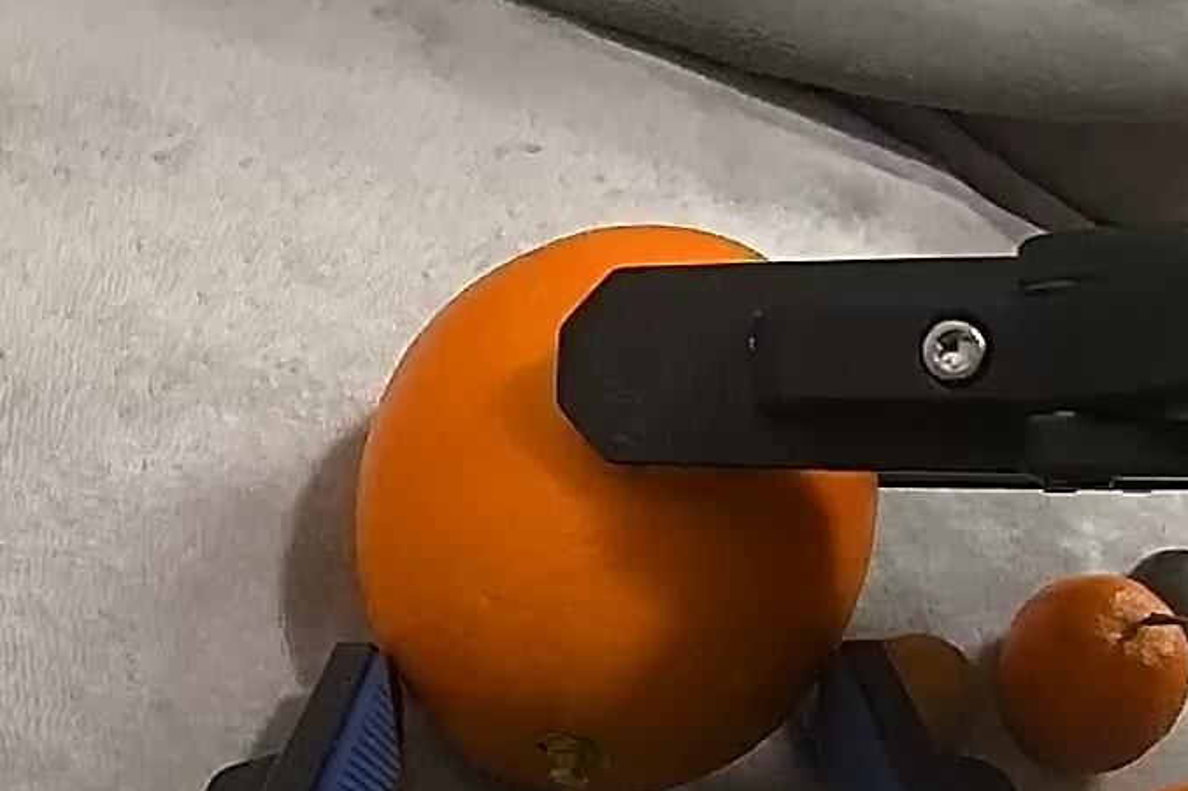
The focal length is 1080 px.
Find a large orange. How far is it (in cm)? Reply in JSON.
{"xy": [588, 621], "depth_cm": 10.5}
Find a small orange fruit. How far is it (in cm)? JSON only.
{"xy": [1094, 653], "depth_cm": 17.0}
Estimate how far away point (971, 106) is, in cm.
27.7
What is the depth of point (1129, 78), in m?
0.270
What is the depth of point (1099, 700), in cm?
16.8
